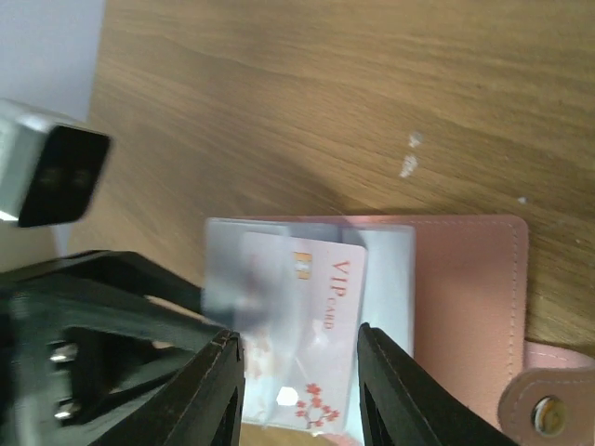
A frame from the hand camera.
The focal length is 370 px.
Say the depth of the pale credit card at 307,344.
approx. 15.4 cm
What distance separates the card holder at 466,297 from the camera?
approx. 12.5 cm
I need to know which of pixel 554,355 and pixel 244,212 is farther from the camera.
pixel 244,212
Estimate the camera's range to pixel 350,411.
approx. 15.4 cm
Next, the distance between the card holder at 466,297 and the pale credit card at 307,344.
approx. 6.6 cm
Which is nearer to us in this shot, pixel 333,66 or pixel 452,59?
pixel 452,59
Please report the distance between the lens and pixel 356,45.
approx. 16.8 cm
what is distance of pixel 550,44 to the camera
approx. 11.5 cm
